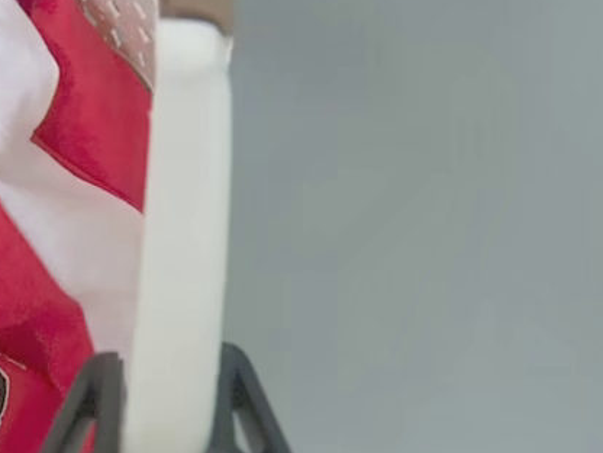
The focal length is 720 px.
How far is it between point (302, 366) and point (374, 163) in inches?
4.54

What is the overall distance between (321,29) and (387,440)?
0.221 metres

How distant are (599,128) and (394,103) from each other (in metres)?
0.103

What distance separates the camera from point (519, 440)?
0.399 m

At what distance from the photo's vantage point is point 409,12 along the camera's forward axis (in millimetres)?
401

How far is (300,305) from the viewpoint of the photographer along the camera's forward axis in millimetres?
393

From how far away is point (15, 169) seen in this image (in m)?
0.163

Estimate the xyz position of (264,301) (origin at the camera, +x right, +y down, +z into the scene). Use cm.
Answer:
(-2.0, 4.1, 39.0)

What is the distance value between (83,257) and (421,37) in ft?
0.923

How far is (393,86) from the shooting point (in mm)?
400

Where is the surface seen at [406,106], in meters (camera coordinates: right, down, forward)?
(0.054, -0.063, 0.401)

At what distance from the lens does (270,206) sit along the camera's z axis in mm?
391

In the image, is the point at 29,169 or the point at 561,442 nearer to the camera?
the point at 29,169

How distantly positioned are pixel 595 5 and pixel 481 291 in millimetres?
158

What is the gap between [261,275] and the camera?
1.278 ft

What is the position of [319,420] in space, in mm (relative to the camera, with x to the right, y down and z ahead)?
(9, 105, 395)

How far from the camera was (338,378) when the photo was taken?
39.5 cm

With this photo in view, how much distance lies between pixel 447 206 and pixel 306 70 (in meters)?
0.103

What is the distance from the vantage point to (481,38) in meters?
0.404
